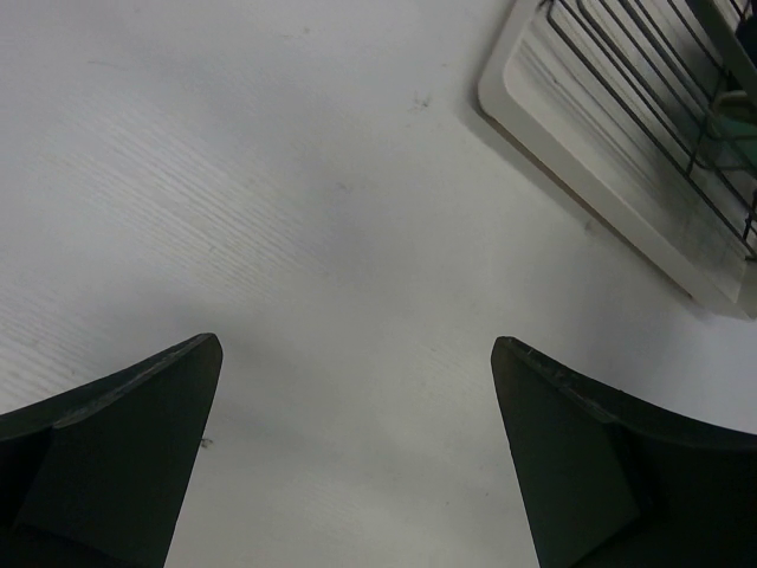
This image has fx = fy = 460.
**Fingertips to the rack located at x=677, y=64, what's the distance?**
439 millimetres

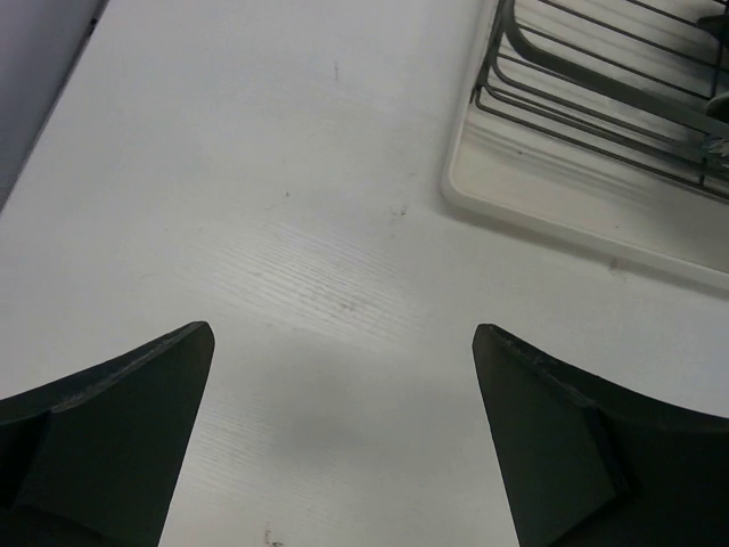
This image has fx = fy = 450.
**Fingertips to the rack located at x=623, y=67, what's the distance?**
378 millimetres

